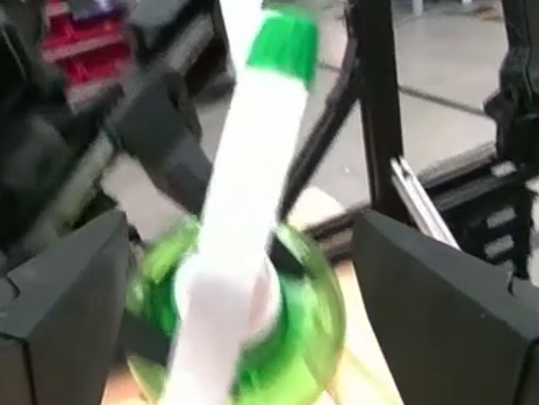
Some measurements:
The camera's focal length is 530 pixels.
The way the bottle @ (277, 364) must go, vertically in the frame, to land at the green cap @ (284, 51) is up.
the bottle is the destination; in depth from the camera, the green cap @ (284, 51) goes farther
